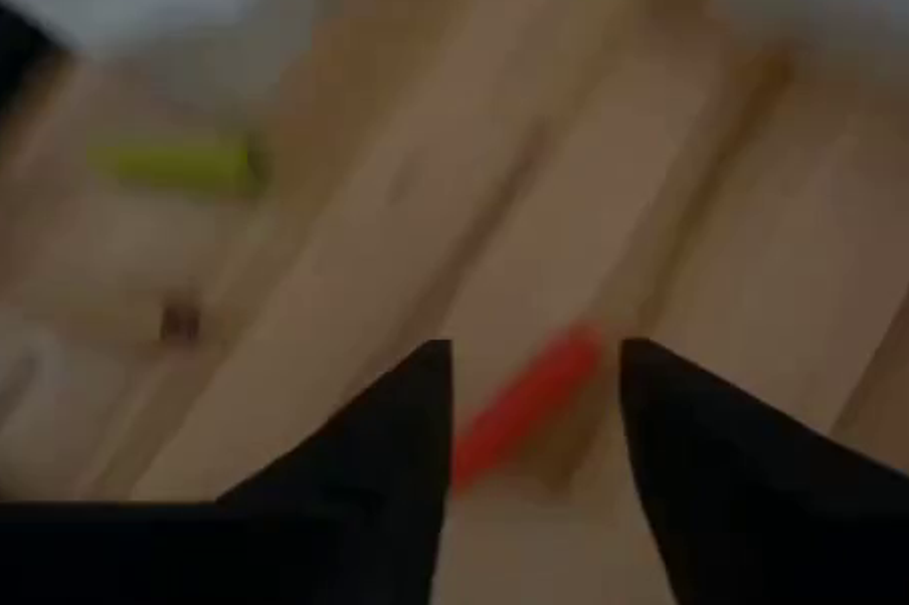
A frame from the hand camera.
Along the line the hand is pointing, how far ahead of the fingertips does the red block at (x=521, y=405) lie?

11.5 cm

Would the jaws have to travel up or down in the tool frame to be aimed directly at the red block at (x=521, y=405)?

down

